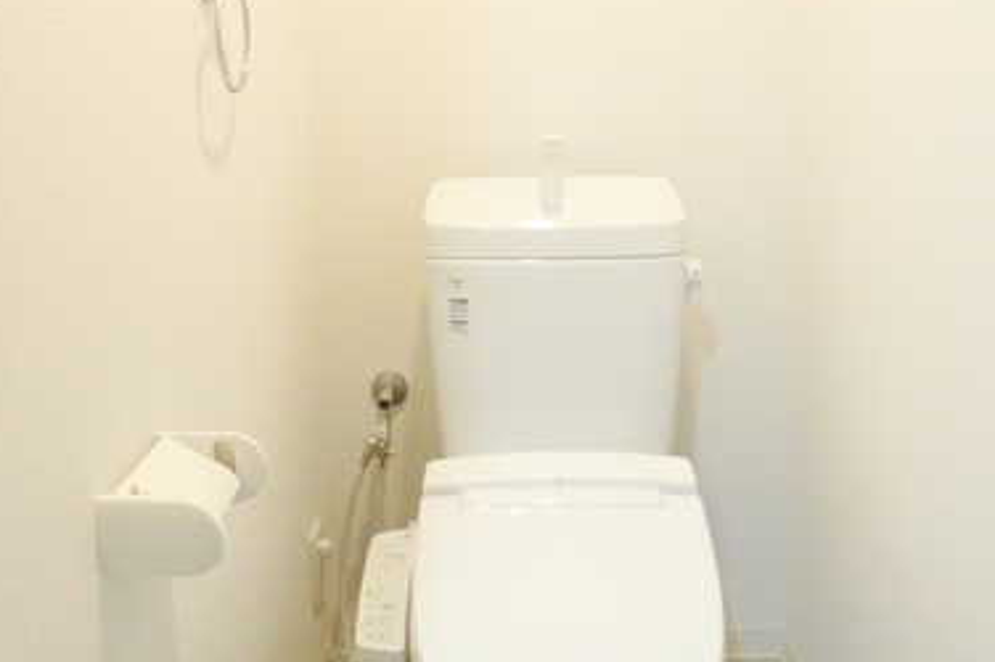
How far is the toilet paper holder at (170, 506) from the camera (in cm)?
115.9
